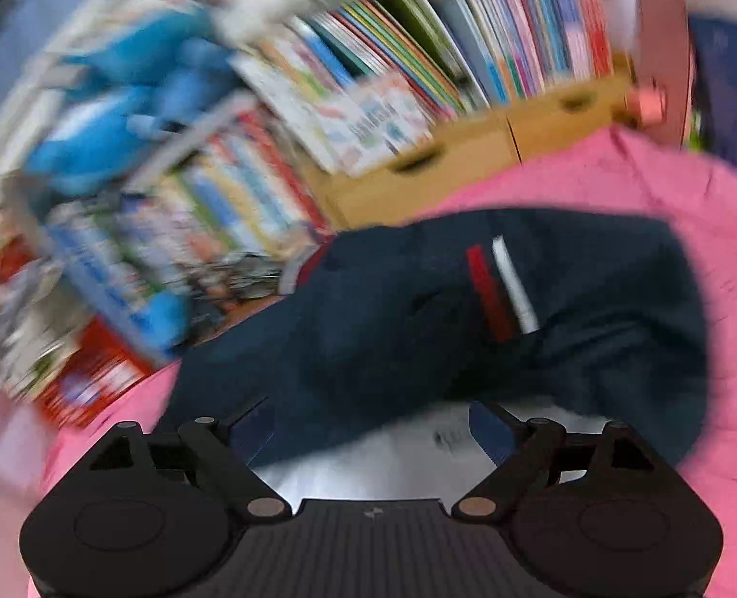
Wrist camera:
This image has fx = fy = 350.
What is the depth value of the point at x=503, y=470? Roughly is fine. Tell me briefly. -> Approximately 6 centimeters.
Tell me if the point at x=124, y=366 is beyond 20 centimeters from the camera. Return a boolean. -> true
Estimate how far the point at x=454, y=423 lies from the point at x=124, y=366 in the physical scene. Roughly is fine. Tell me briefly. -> Looks like 52 centimeters.
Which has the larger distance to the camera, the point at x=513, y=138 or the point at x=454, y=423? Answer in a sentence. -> The point at x=513, y=138 is farther.
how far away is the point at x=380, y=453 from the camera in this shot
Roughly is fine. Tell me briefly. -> 21 centimeters from the camera.
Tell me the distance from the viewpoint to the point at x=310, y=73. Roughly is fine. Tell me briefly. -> Estimated at 39 centimeters.
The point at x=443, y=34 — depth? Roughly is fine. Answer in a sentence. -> I'd say 35 centimeters.
